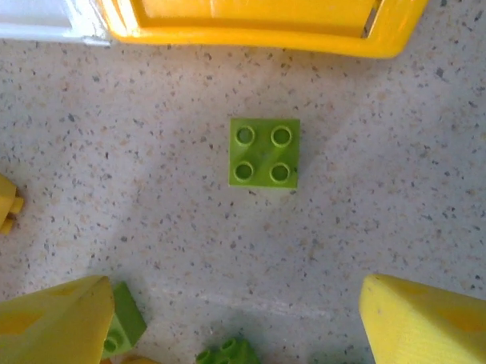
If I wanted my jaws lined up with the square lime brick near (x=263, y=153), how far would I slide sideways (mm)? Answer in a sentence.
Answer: Taken left-right from the claw, the square lime brick near (x=263, y=153) is located 13 millimetres right.
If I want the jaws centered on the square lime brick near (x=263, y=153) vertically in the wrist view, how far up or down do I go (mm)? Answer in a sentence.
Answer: The up/down offset of the square lime brick near (x=263, y=153) from the tool axis, in the tool frame, is 19 millimetres up.
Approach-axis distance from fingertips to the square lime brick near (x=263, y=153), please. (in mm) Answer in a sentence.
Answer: To be level with the square lime brick near (x=263, y=153), the gripper must still advance 62 millimetres.
